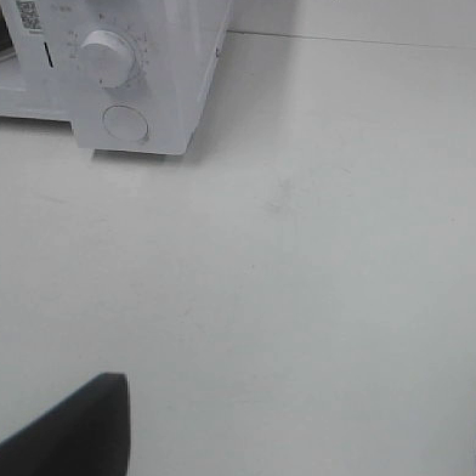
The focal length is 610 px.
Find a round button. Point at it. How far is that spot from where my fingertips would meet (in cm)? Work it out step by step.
Where the fingertips would meet: at (313, 419), depth ≈ 12.0 cm
Round button: at (124, 123), depth ≈ 49.6 cm
Ahead = object depth − fingertip depth = 49.6 − 12.0 = 37.6 cm
Right of the fingertips ≈ -15.3 cm
Down from the fingertips ≈ -14.4 cm
Distance = √(ahead² + right² + down²) = √(37.6² + (-15.3)² + (-14.4)²) = 43.1 cm
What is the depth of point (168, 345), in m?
0.406
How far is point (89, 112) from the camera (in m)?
0.490
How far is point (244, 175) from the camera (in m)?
0.524
